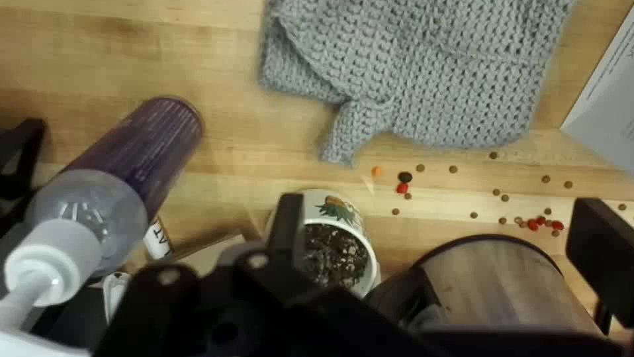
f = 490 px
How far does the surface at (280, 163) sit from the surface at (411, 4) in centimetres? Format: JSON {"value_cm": 14.4}
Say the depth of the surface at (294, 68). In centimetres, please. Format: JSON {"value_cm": 30.9}
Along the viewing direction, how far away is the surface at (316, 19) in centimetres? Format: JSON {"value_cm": 29.0}
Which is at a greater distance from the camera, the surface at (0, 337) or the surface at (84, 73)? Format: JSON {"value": "surface at (84, 73)"}
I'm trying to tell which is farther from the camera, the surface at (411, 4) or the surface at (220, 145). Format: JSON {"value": "surface at (220, 145)"}
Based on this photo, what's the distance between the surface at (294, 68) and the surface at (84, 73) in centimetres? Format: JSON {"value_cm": 14.2}
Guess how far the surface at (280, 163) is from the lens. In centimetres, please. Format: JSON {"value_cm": 36.0}
